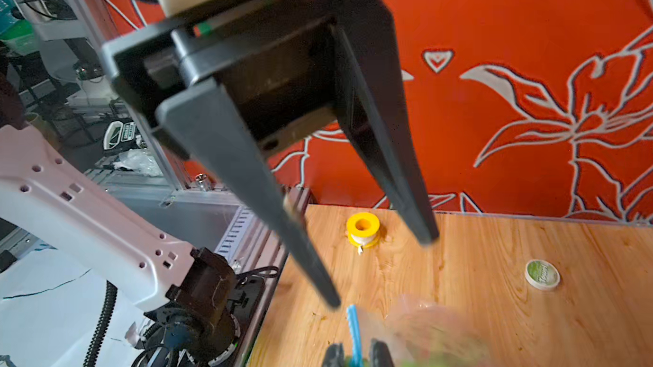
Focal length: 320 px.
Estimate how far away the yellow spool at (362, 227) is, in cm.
54.2
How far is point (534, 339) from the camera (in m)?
0.423
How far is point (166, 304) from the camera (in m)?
0.333
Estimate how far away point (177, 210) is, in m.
0.671
